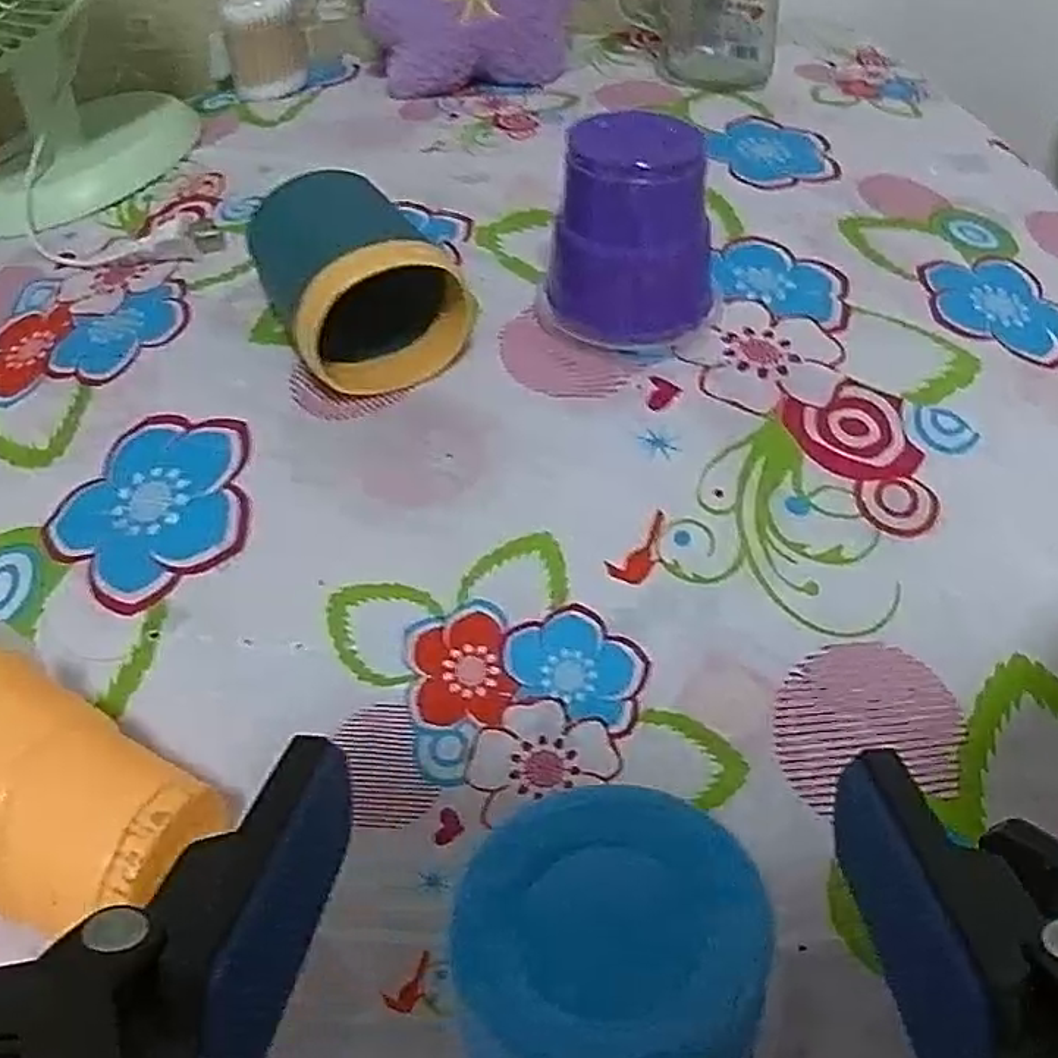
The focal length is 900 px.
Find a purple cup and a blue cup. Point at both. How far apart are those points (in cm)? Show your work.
Purple cup: at (630, 229), depth ~ 31.4 cm
Blue cup: at (611, 970), depth ~ 12.7 cm
Gap in the image plane ~ 17.4 cm
Depth gap = 31.4 - 12.7 = 18.7 cm
Distance = sqrt(gap in the image plane**2 + depth gap**2) = sqrt(17.4**2 + 18.7**2) = 25.5 cm
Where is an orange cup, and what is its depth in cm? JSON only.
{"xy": [35, 794], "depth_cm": 16.7}
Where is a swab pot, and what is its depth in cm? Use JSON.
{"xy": [266, 41], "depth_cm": 52.3}
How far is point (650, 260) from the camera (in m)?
0.321
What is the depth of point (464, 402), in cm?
33.3
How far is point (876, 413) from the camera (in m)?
0.327
